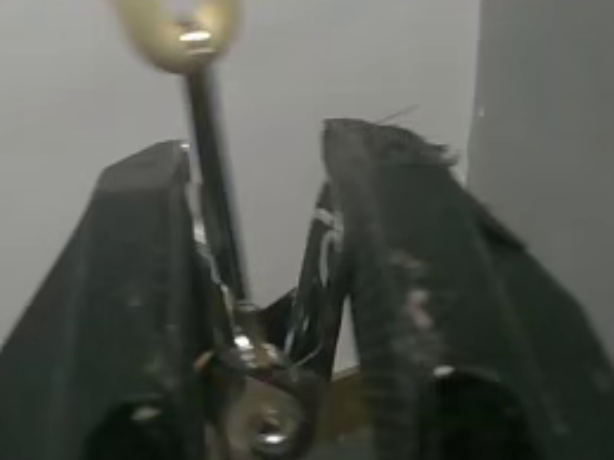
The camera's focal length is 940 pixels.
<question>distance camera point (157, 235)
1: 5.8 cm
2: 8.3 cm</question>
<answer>2</answer>
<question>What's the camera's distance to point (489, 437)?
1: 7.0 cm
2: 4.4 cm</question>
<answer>1</answer>
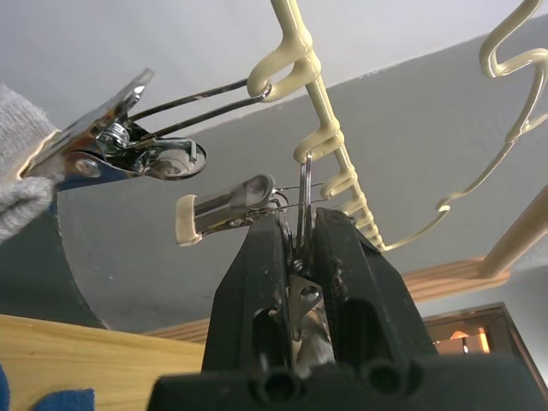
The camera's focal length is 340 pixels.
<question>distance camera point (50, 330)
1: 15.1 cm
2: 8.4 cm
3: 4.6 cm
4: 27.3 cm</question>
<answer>4</answer>
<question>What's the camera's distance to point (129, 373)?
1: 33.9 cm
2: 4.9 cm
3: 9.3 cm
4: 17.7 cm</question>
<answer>1</answer>
